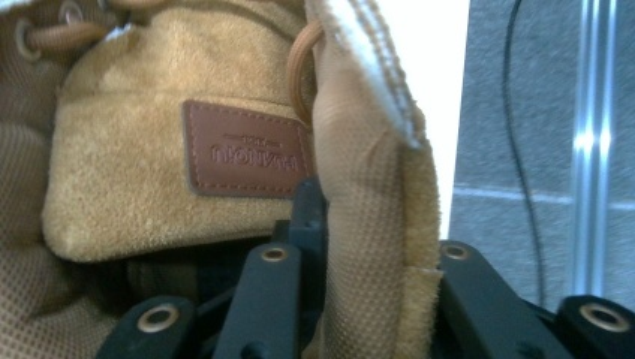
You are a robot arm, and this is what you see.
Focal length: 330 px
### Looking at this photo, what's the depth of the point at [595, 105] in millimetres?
689

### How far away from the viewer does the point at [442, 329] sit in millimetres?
65

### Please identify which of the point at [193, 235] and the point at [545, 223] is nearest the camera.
point at [193, 235]

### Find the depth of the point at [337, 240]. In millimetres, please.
68

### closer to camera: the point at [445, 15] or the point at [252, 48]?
point at [252, 48]

